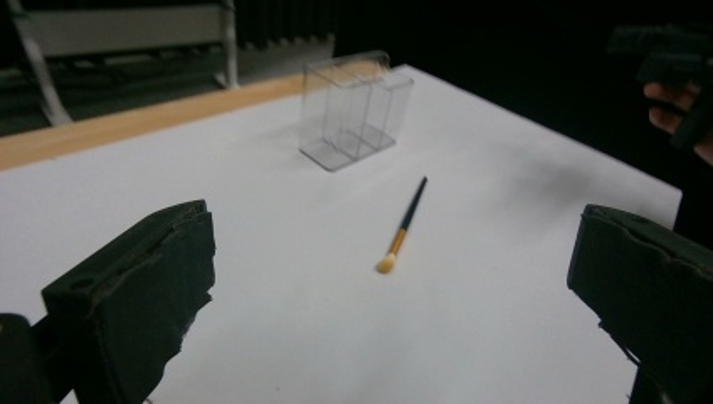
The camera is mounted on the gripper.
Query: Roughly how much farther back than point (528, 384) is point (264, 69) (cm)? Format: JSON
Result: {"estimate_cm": 205.5}
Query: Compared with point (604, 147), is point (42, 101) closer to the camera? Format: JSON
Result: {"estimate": false}
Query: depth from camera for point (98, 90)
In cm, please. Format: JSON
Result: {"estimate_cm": 166.6}
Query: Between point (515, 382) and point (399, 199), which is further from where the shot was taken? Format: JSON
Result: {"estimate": "point (399, 199)"}
